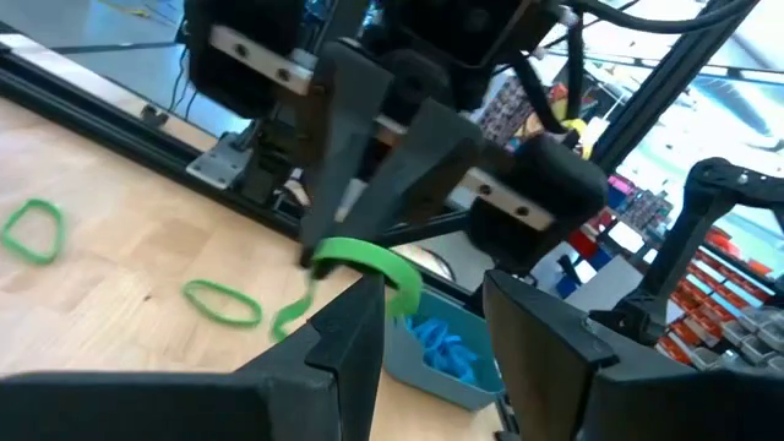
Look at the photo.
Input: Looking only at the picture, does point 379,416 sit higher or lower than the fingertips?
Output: Lower.
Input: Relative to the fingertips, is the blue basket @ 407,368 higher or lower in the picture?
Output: Lower.
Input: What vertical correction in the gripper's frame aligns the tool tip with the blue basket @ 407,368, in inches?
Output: Down: 8.5 in.
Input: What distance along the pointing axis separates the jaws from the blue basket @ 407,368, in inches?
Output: 9.0 in.
